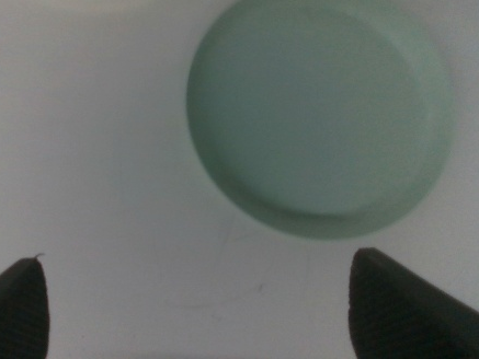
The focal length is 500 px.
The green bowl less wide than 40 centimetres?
Yes
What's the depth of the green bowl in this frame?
35.1 centimetres
